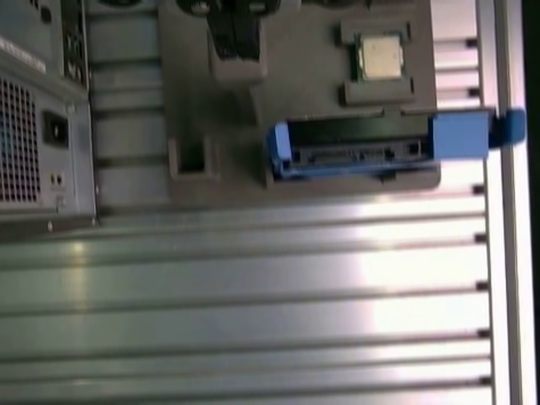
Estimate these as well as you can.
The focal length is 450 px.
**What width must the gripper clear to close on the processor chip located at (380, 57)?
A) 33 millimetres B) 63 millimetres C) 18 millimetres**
A

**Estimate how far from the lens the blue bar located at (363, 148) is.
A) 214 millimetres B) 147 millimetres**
A

